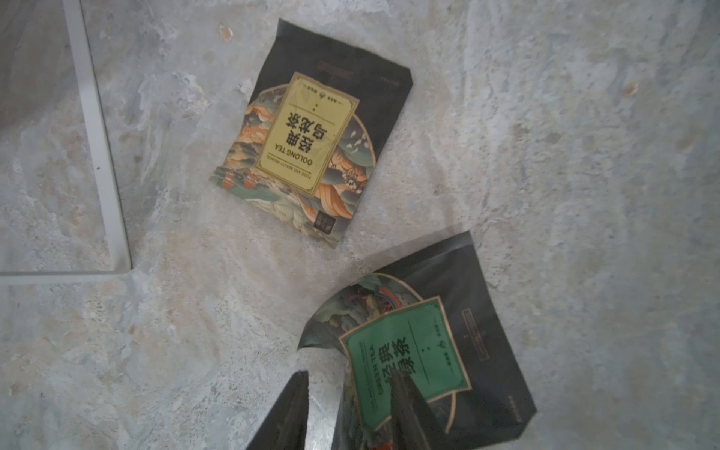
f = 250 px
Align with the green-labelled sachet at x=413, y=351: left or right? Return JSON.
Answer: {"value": "right"}
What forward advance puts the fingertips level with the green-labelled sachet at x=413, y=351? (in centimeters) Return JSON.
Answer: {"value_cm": 1.5}
